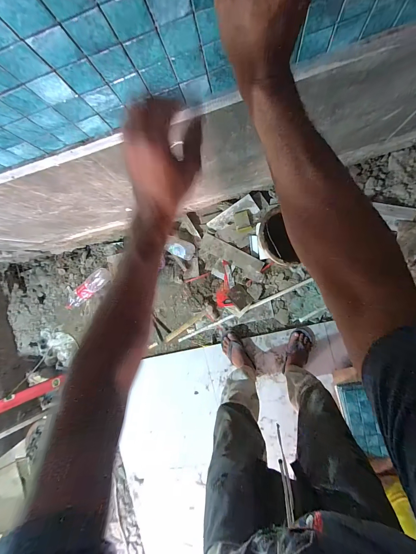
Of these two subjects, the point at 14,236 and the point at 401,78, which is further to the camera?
the point at 14,236

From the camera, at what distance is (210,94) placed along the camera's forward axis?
47.0 cm

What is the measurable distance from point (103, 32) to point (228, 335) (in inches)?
44.82

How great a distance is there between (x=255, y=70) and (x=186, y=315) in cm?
118.5

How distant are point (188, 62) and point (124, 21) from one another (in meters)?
0.110

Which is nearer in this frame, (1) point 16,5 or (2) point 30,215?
(1) point 16,5

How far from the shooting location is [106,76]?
1.261ft

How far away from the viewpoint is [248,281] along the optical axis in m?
1.289

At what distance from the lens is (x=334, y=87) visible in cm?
55.1

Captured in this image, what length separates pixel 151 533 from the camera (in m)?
1.456

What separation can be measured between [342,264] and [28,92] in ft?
1.634

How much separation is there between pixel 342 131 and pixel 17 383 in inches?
76.75

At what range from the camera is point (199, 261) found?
1338mm

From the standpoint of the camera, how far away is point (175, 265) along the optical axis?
4.502ft

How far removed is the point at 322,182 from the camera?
26.4 centimetres

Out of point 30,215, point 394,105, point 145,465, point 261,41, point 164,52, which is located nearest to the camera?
point 261,41

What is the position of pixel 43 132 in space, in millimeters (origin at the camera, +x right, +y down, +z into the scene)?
(-304, -267, 471)

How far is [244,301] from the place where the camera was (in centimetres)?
128.7

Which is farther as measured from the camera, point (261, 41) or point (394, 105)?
point (394, 105)

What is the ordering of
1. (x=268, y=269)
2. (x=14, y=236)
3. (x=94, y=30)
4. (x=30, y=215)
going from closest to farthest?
(x=94, y=30) → (x=30, y=215) → (x=14, y=236) → (x=268, y=269)

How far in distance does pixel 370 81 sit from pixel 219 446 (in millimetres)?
978

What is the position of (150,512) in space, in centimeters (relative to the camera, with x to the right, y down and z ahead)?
(-32.8, 133.5, 144.2)

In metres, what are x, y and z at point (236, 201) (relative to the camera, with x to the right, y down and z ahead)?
(0.139, -0.371, 1.253)
